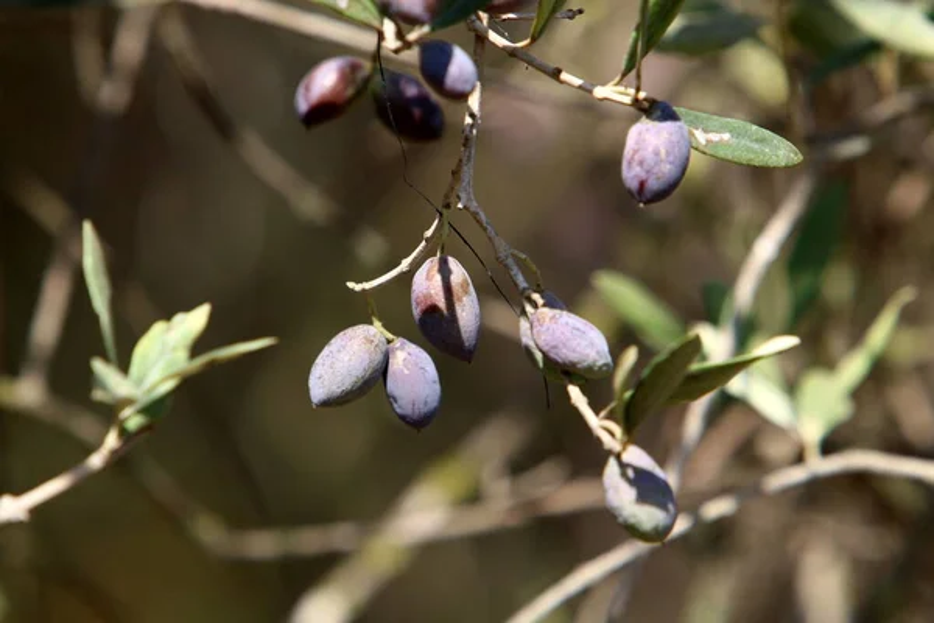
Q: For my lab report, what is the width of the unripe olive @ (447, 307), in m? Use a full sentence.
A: A grasp on the unripe olive @ (447, 307) requires a jaw opening of about 0.010 m.
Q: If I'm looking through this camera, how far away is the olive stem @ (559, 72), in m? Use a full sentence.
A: The olive stem @ (559, 72) sits 0.274 m from the camera.
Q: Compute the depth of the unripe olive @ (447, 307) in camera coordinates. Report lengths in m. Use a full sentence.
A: The camera is separated from the unripe olive @ (447, 307) by 0.267 m.
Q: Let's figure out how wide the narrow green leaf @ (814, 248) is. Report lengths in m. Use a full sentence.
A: The width of the narrow green leaf @ (814, 248) is 0.009 m.
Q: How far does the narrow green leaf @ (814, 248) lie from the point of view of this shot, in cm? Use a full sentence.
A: The range from the camera to the narrow green leaf @ (814, 248) is 39.8 cm.
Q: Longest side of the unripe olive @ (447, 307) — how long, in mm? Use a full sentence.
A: The overall length of the unripe olive @ (447, 307) works out to 17 mm.
